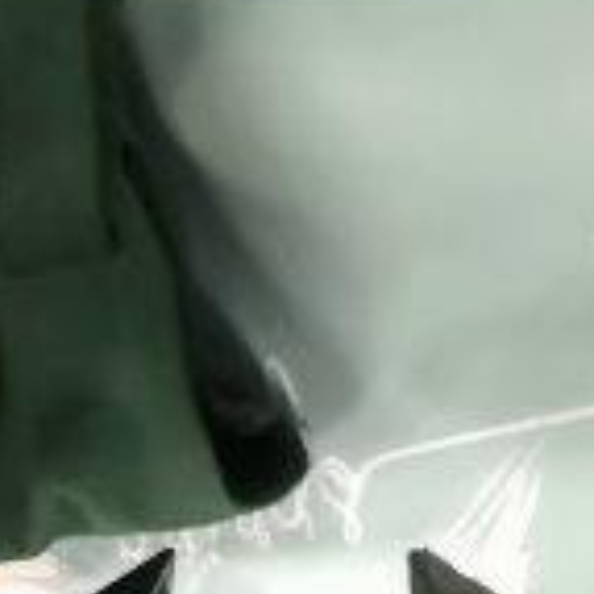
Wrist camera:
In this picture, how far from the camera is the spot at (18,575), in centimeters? 32
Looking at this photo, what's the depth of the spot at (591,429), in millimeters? 177
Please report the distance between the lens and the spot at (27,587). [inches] 13
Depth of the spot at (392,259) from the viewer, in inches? 7
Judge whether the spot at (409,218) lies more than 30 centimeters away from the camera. no
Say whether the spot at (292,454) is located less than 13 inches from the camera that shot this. yes
